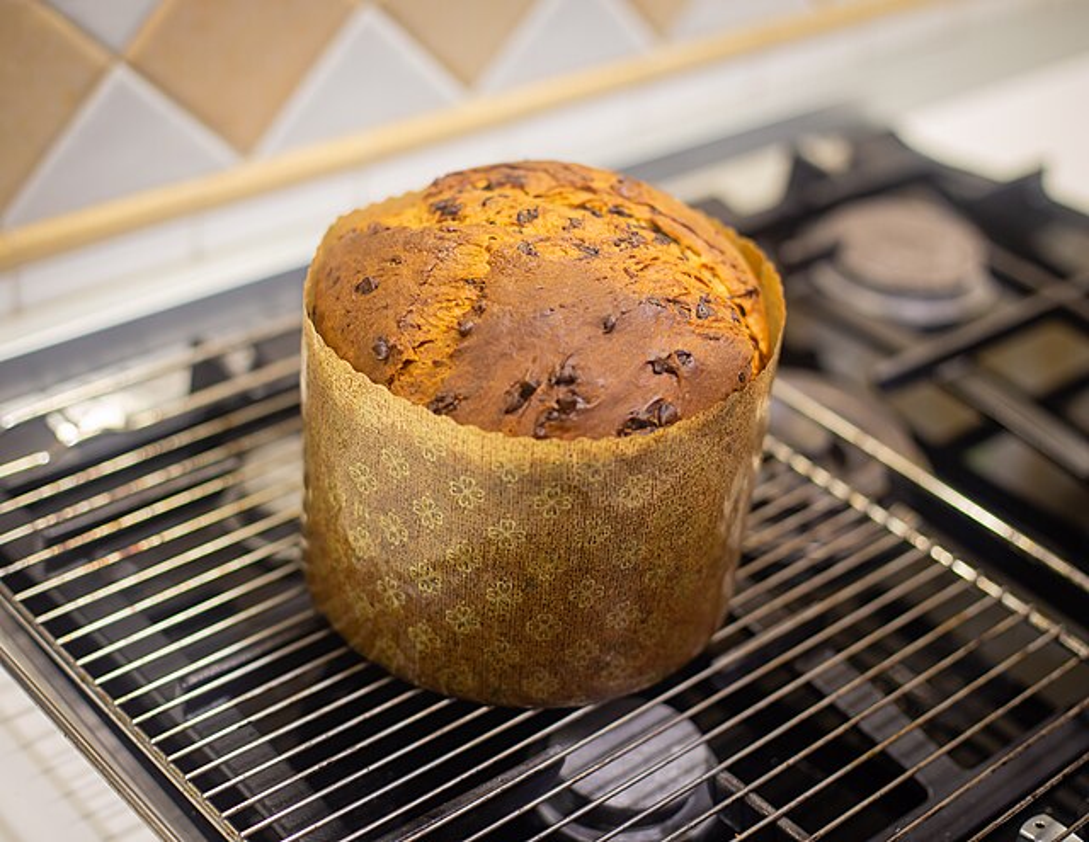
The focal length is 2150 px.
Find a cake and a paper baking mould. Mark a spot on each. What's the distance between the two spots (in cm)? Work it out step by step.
Cake: pixel (533, 432), depth ≈ 73.9 cm
Paper baking mould: pixel (524, 534), depth ≈ 75.1 cm
Difference across the image ≈ 3.6 cm
Depth difference = 75.1 - 73.9 = 1.2 cm
Total distance = √(difference across the image² + depth difference²) = √(3.6² + 1.2²) = 3.8 cm
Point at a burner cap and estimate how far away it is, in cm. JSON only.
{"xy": [904, 262], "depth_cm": 107.8}
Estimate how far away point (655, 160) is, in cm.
111.6
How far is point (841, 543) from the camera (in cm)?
88.9
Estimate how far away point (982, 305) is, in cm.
107.4
